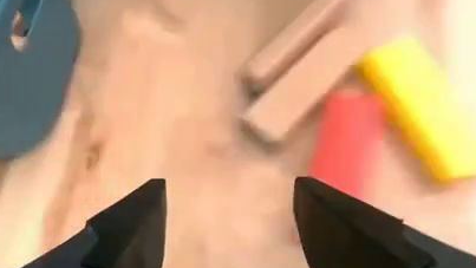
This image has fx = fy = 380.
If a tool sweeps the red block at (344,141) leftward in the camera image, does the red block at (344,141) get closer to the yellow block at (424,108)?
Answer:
No
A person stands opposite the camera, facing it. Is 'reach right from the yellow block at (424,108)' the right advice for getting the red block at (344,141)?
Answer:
Yes
